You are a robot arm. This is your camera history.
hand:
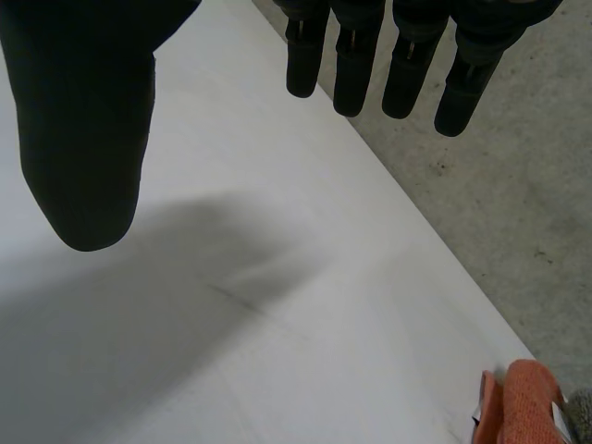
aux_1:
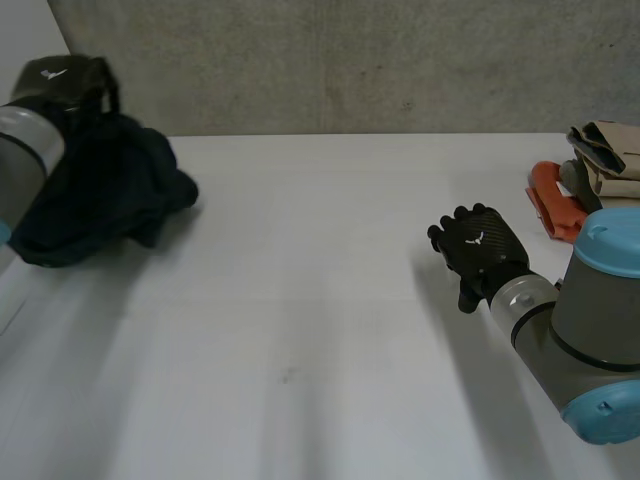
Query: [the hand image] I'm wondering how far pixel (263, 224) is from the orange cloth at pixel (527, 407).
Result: roughly 10in
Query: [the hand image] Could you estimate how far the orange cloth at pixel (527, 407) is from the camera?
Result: roughly 12in
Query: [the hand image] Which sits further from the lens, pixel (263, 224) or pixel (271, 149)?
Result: pixel (271, 149)
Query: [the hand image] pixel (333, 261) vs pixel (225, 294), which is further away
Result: pixel (333, 261)
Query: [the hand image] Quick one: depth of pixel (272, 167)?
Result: roughly 13in
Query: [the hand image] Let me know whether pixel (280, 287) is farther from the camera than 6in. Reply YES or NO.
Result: YES
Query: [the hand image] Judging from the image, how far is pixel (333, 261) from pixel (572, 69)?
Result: roughly 18in
